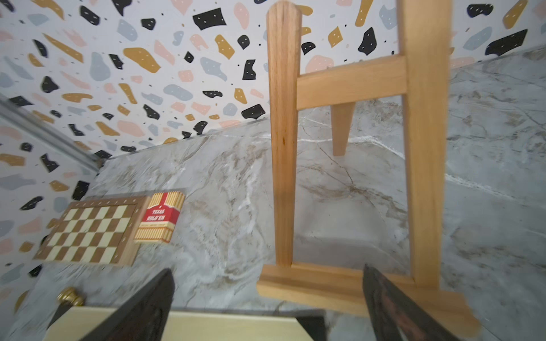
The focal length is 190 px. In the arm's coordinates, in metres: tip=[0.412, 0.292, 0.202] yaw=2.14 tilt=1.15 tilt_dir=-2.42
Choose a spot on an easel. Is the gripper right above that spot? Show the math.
Easel: pixel (412, 74)
Going straight down, the gripper lands at: (311, 304)
Gap right in the picture ≈ 0.096 m
Gap up in the picture ≈ 0.096 m
Picture right, in the arm's axes = (cos(yaw), sin(yaw)) = (cos(2.14), sin(2.14)) = (-0.539, 0.842)
Picture up, in the arm's axes = (-sin(yaw), cos(yaw)) = (-0.842, -0.539)
Move = gap right × picture right + gap up × picture up = 0.096 × (-0.539, 0.842) + 0.096 × (-0.842, -0.539) = (-0.133, 0.029) m
Goal = tip + move = (0.412, 0.292) + (-0.133, 0.029) = (0.279, 0.321) m
Length of the move = √((-0.133)² + 0.029²) = 0.136 m
Lined up (within 0.02 m)? 0.136 ≥ 0.02, so no
